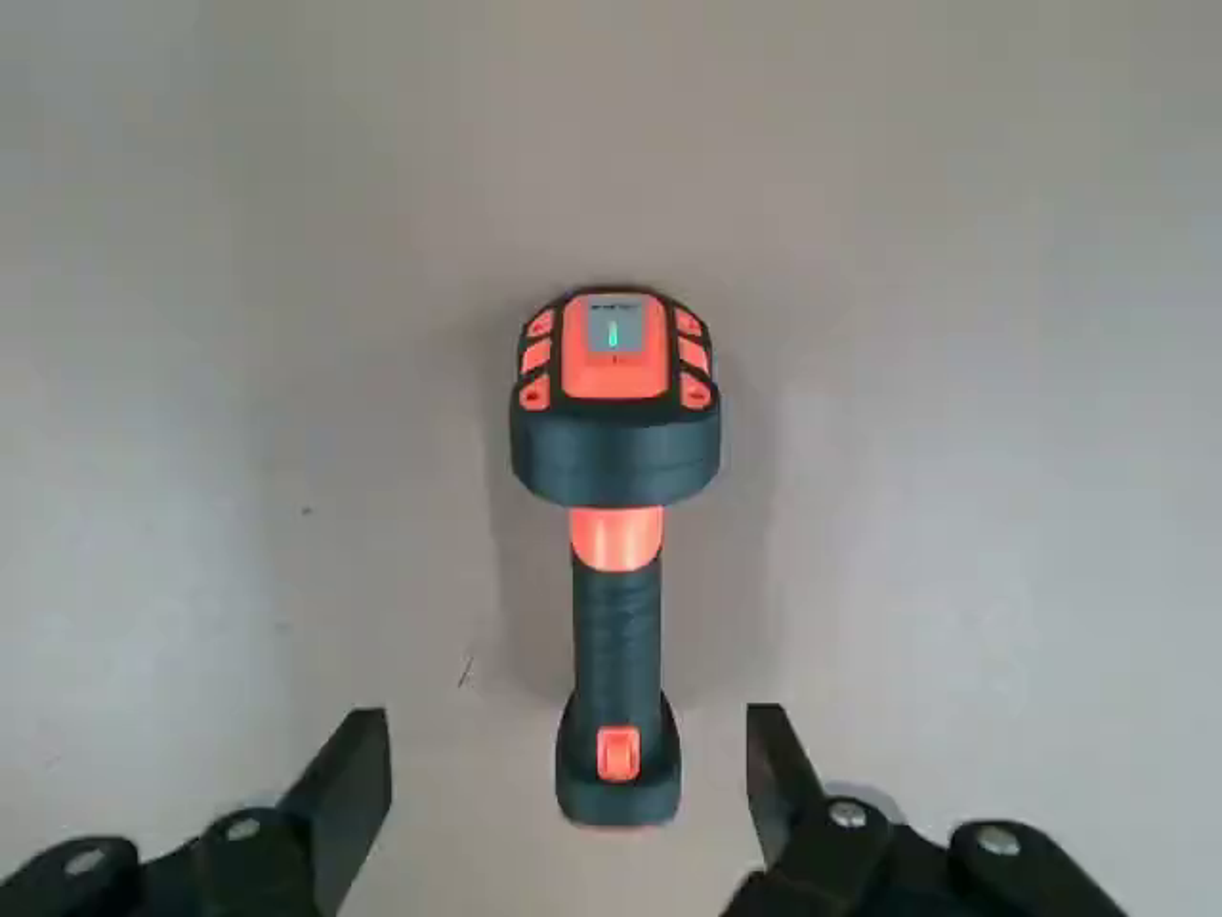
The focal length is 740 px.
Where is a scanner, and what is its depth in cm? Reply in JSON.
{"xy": [613, 553], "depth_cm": 23.9}
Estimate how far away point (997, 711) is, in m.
0.332
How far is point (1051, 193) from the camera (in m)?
0.286
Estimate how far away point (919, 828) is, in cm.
34.4
